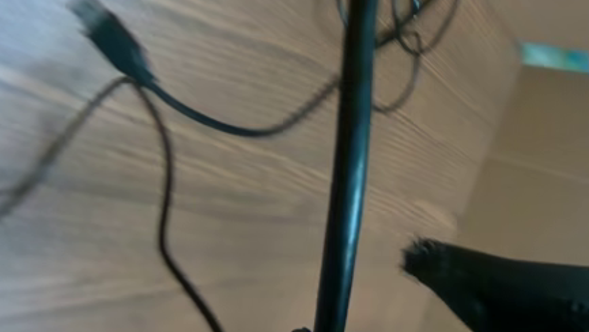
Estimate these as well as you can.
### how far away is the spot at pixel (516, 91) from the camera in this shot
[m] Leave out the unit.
0.963

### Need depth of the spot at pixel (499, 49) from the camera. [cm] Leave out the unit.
86.8

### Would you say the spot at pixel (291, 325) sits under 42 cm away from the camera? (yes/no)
no

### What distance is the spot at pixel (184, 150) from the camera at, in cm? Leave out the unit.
44.8

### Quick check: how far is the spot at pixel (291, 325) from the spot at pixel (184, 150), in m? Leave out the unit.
0.341

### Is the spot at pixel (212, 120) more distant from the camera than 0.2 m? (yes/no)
yes

